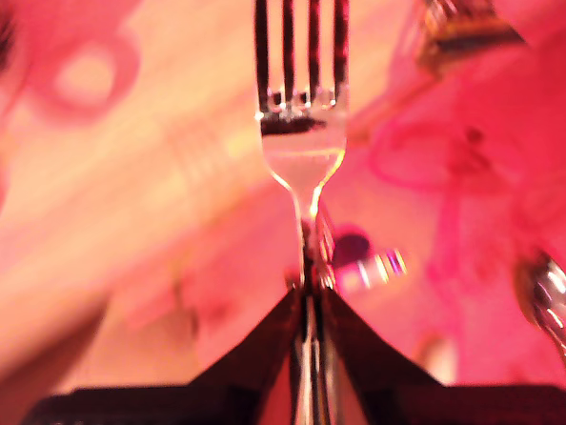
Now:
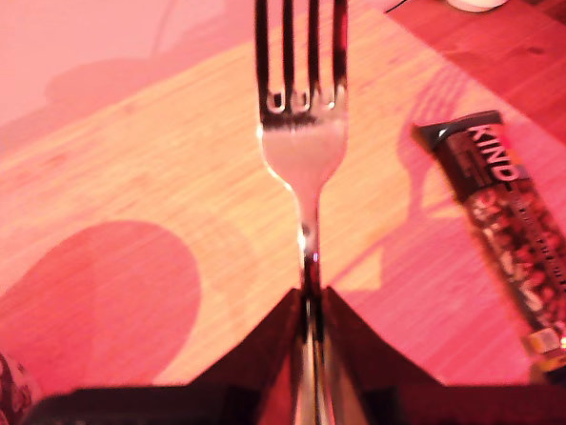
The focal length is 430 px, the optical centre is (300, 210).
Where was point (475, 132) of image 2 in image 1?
out of view
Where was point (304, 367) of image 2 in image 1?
moved
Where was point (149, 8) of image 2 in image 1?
out of view
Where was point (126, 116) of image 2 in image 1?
out of view
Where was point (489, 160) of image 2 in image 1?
out of view
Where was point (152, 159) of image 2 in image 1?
out of view
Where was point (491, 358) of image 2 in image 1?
[398, 46]
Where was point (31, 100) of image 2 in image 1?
out of view
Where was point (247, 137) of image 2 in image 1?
out of view
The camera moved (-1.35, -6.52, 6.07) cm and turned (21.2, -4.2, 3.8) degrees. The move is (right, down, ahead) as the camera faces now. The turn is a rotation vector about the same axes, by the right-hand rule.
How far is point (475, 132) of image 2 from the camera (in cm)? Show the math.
In image 1: out of view, so can't triangulate
Depth by eye: about 23.1 cm
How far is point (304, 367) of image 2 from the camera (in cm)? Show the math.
In image 1: it moved, so can't triangulate
Depth by eye: about 11.0 cm
